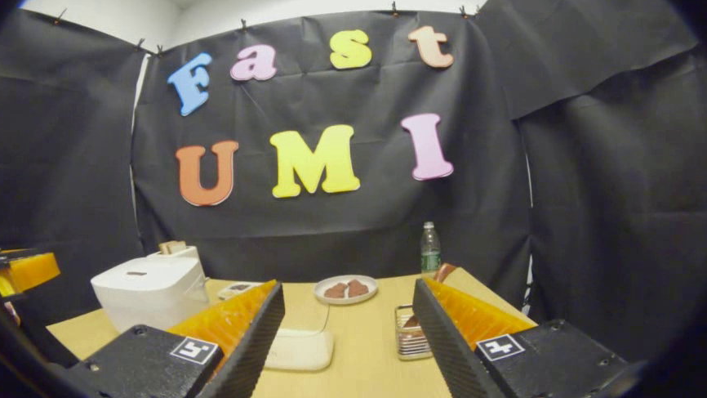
What depth would a depth sensor at the camera report for the point at (357,156) (centimeters)? Reply in plain English.
Answer:
The point at (357,156) sits 103.4 cm from the camera.
What depth would a depth sensor at the camera report for the point at (420,5) (centimeters)? Reply in plain English.
Answer:
The point at (420,5) sits 109.5 cm from the camera.
What depth would a depth sensor at the camera report for the point at (358,359) (centimeters)? Reply in plain English.
Answer:
The point at (358,359) sits 40.3 cm from the camera.
What depth would a depth sensor at the camera report for the point at (175,212) (centimeters)? Reply in plain English.
Answer:
The point at (175,212) sits 95.1 cm from the camera.
What depth would a depth sensor at the camera report for the point at (550,124) (centimeters)? Reply in plain English.
Answer:
The point at (550,124) sits 74.4 cm from the camera.
What depth would a depth sensor at the camera report for the point at (316,42) (centimeters)? Reply in plain English.
Answer:
The point at (316,42) sits 104.4 cm from the camera.
How far apart are the point at (357,156) and the point at (358,359) in real space, point to point (centimeters)? Reply in plain English.
Answer:
The distance of the point at (357,156) from the point at (358,359) is about 82.4 cm.
